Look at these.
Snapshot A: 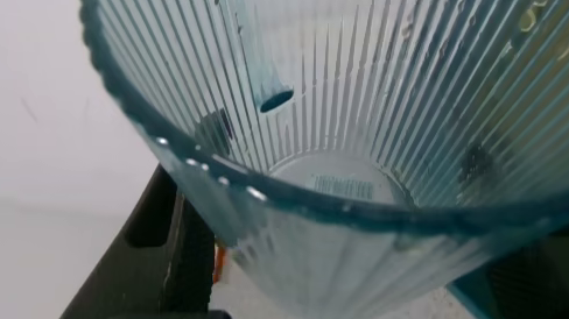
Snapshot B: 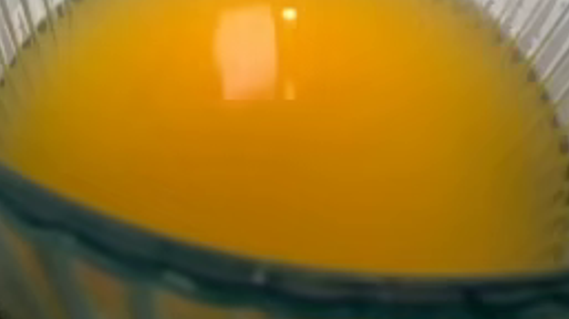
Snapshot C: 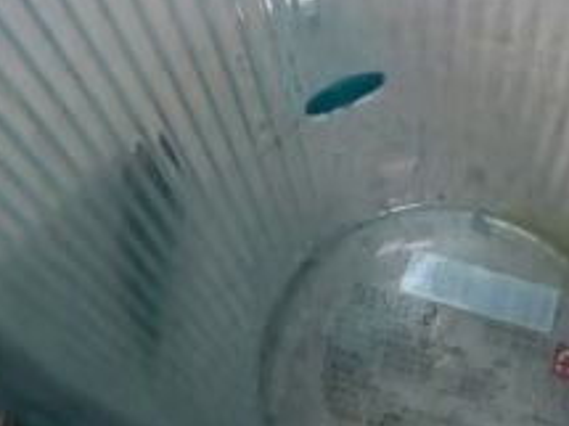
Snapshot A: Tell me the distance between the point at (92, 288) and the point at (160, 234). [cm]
Just about 1.6 cm.
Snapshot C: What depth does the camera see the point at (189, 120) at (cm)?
About 11.9 cm.
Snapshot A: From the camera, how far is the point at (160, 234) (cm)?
It's 8.3 cm away.
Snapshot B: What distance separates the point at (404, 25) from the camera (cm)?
Depth: 12.4 cm.
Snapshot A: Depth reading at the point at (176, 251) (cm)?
Estimated at 7.8 cm.
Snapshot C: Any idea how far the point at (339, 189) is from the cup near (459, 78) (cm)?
Best guess: 2.8 cm.
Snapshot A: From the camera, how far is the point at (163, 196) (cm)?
The point at (163, 196) sits about 8.9 cm away.
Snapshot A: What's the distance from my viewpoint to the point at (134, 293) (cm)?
Roughly 7.1 cm from the viewpoint.
